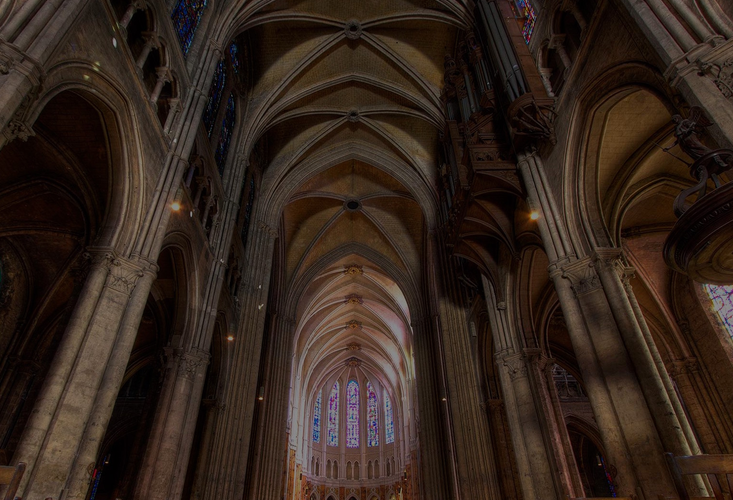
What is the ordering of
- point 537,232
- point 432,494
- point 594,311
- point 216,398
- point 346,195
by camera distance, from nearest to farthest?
1. point 594,311
2. point 537,232
3. point 216,398
4. point 432,494
5. point 346,195

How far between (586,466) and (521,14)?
19065 millimetres

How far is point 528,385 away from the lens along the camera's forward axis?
11.3 metres

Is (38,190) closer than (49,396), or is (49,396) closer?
(49,396)

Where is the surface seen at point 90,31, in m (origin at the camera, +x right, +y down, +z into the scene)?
(-4.10, -3.23, 7.08)

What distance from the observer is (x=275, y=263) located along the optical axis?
872 inches

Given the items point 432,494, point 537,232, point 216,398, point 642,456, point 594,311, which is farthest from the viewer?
point 432,494

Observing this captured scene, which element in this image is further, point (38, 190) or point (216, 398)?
point (216, 398)

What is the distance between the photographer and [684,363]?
523 inches

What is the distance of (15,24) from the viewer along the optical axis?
210 inches

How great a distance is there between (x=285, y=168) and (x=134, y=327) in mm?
12745

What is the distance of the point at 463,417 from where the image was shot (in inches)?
571

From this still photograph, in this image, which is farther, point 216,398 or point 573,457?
point 216,398

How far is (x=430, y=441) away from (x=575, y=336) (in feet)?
39.7

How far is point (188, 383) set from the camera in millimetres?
10606

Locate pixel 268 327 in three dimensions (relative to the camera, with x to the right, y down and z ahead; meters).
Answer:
(-4.37, 3.45, 21.01)

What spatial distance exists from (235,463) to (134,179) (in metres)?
8.62

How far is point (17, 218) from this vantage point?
11886mm

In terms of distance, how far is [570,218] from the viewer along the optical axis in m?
8.49

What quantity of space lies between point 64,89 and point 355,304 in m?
24.7

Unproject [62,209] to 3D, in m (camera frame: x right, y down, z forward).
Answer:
(-7.73, -1.03, 11.97)

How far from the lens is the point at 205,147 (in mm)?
12190

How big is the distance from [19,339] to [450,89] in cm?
1508
